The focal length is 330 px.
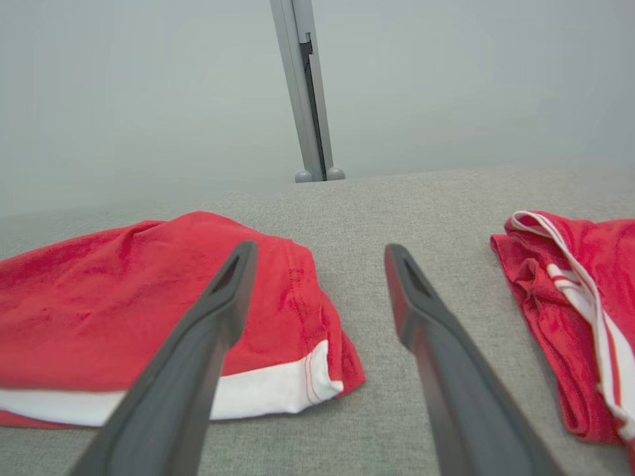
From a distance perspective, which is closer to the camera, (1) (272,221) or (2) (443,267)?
(2) (443,267)

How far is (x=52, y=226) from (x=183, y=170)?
34.2 centimetres

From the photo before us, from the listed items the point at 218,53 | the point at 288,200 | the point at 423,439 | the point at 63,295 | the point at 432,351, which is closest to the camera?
the point at 432,351

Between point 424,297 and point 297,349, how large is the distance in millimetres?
126

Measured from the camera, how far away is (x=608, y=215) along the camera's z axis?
0.278 m

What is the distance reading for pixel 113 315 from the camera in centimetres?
22.1

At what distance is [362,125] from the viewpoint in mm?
644

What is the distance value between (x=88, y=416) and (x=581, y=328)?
11.41 inches

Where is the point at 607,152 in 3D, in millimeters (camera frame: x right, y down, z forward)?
(571, -169, 605)

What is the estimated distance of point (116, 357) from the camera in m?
0.204

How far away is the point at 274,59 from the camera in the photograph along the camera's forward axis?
1.945ft

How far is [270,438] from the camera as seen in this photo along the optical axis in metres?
0.174

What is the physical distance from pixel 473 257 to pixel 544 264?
60 millimetres

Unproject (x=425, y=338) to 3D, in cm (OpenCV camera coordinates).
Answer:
(2.6, 2.4, 7.6)

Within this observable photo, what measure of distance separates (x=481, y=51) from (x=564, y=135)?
23.7cm

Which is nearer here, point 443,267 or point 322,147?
point 443,267

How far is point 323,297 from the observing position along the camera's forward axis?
0.684 feet

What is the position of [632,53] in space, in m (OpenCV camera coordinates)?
(0.536, -0.315, 0.508)

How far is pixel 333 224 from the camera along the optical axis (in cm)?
32.3

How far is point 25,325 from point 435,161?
2.190 feet

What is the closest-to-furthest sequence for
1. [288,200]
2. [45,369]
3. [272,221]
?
[45,369], [272,221], [288,200]

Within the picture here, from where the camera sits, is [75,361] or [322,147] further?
[322,147]

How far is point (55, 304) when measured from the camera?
230 millimetres
